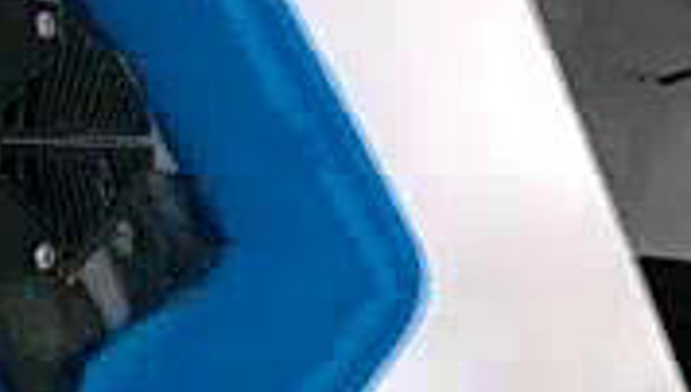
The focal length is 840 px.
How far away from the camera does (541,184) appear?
1.473 ft

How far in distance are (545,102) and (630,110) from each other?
161.7cm

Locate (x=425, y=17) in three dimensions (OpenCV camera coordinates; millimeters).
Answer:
(37, -82, 377)

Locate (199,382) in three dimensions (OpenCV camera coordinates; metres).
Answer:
(-0.046, 0.060, 0.280)

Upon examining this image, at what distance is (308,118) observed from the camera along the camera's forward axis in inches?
9.87

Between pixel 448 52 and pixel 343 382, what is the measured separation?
0.181m

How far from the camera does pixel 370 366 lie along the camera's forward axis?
0.888ft

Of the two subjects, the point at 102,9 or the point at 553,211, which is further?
the point at 553,211

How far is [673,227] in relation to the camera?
214.4 centimetres

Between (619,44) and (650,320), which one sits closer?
(650,320)

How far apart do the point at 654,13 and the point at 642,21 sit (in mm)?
61

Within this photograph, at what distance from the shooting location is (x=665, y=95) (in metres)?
2.056

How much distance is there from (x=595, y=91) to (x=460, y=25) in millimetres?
1544

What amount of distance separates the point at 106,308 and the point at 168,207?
0.037m

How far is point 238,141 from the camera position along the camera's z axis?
0.872 ft

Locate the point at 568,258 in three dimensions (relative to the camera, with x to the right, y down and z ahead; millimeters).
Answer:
(127, 35, 473)

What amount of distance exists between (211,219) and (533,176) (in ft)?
0.681

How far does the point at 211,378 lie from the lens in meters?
0.280

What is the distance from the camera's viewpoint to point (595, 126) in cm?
185.2

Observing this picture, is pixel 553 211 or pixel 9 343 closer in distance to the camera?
pixel 9 343

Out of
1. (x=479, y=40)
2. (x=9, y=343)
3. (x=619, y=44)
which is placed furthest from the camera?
(x=619, y=44)

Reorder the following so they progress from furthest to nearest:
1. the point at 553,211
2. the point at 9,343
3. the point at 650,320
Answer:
1. the point at 650,320
2. the point at 553,211
3. the point at 9,343

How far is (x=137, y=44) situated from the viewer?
258 millimetres
